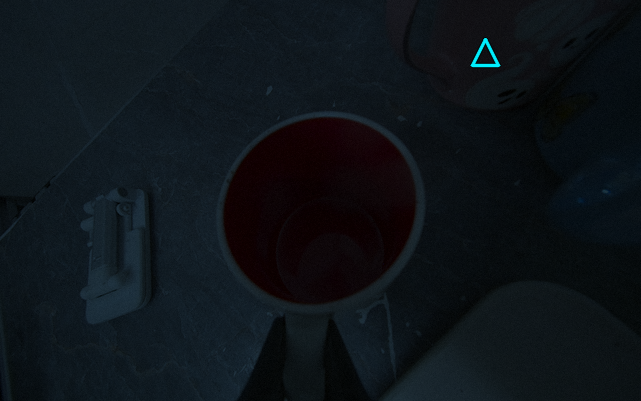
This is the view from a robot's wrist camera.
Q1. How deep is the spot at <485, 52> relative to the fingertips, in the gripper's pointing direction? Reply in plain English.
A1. I'd say 80 millimeters.

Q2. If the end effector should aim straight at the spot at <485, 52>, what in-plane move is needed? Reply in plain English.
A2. Just 99 millimeters right and 100 millimeters up.

